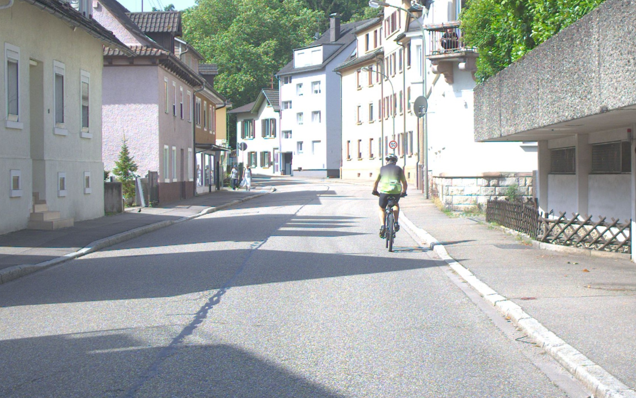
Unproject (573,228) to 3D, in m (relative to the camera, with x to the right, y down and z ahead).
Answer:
(5.14, 0.60, 25.78)

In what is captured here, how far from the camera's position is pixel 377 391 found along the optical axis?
8761 millimetres

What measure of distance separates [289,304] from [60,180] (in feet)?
60.0

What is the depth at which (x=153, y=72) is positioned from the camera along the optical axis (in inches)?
1918

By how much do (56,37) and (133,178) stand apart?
1590 centimetres

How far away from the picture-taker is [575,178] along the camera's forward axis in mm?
28616

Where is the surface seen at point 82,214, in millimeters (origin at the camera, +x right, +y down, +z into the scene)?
(-6171, 403, 33734)

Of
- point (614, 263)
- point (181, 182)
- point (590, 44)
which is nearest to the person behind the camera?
point (590, 44)

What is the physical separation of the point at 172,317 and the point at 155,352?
2471mm

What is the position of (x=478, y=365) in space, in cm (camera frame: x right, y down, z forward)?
(124, 127, 993)

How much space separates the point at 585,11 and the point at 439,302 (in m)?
6.29

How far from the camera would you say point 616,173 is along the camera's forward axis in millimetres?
24519

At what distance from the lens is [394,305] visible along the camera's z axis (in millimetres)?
14222

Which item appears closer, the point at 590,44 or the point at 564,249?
the point at 590,44

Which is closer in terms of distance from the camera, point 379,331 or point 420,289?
point 379,331

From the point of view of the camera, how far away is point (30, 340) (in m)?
11.8

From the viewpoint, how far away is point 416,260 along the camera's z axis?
2113cm

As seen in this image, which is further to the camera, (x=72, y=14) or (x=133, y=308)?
(x=72, y=14)

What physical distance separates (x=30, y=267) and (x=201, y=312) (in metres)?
7.49

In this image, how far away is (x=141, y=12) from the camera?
59144 mm

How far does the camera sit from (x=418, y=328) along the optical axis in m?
12.3

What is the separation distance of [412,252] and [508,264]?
3.48 meters

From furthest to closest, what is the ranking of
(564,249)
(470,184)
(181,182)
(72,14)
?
(181,182)
(470,184)
(72,14)
(564,249)
